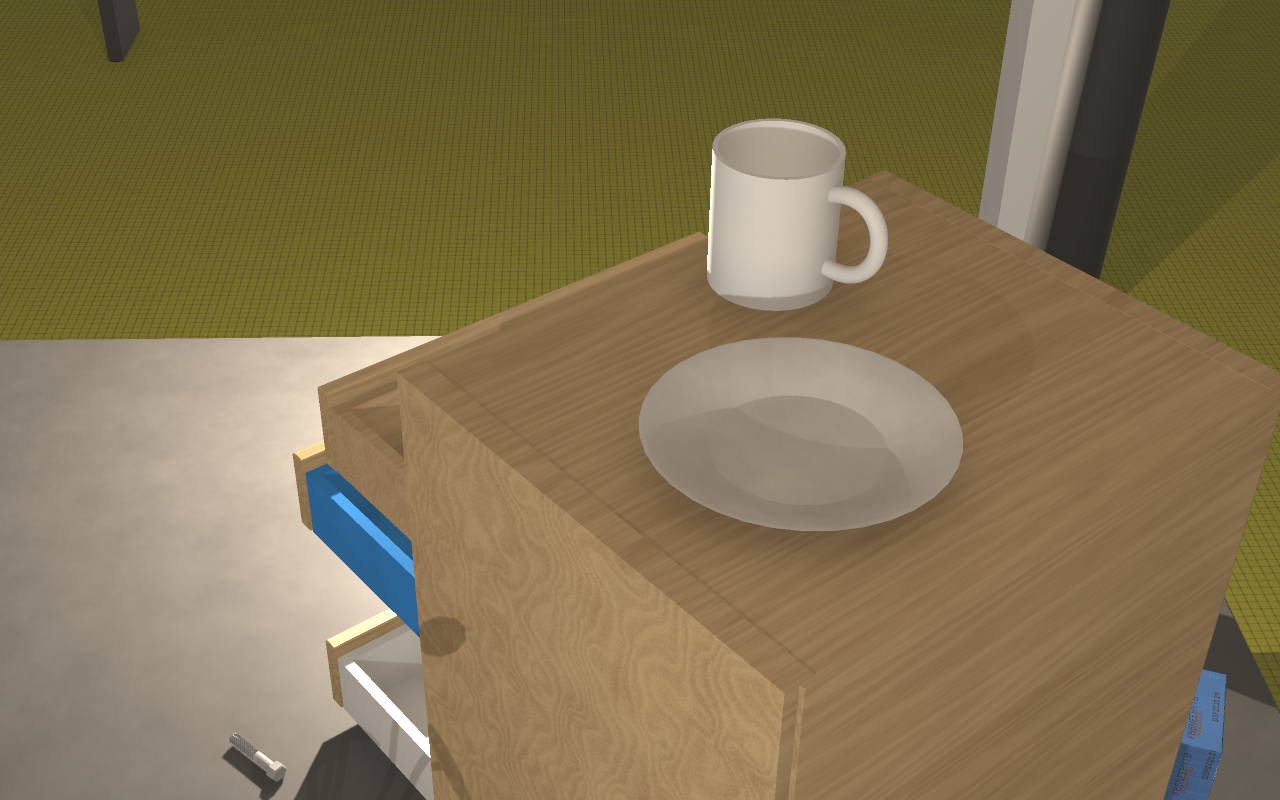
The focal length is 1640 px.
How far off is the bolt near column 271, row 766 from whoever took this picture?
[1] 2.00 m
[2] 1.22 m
[2]
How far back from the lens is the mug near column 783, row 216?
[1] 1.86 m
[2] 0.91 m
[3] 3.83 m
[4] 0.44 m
[2]
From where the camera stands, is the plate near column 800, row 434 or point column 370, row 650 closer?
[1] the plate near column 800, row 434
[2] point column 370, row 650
[1]
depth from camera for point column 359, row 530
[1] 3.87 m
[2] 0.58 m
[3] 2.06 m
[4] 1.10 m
[4]
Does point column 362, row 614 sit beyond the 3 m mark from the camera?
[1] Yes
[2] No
[2]
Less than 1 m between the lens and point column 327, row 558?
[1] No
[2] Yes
[1]
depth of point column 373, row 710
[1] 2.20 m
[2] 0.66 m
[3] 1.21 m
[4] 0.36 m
[3]
